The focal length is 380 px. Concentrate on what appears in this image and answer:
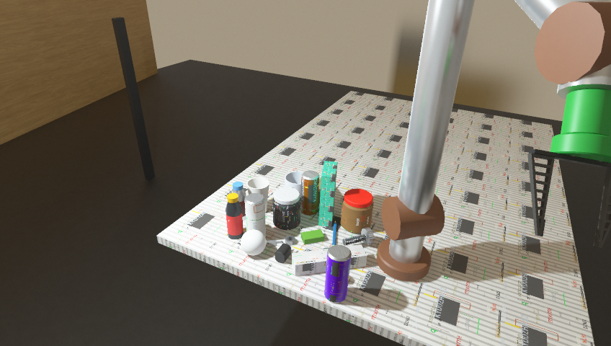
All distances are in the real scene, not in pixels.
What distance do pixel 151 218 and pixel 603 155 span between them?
2.67 m

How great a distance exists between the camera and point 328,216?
3.610 feet

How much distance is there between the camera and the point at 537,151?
19.69 inches

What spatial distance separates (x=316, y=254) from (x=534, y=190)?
56.4cm

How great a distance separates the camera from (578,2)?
1.568ft

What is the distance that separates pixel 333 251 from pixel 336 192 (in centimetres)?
47.4

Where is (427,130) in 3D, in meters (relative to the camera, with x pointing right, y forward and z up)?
(0.250, 0.774, 0.086)

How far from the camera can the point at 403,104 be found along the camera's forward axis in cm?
209.3

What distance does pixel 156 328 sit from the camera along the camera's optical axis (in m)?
1.89

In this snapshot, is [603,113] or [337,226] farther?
[337,226]

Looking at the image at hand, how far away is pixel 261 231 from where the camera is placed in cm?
103.0

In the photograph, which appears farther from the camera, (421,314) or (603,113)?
(421,314)

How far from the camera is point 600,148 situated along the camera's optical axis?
1.541 feet

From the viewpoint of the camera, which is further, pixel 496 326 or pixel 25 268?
pixel 25 268

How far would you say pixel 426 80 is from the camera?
736 mm

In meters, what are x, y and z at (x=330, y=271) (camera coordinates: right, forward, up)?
(0.054, 0.828, -0.215)

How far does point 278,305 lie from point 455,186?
117.7cm

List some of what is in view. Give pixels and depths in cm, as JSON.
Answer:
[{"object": "bolt", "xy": [364, 237], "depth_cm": 103.3}, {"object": "jar", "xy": [287, 208], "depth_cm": 105.3}, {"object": "ball", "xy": [253, 242], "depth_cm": 96.3}, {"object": "block", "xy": [312, 236], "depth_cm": 104.6}]
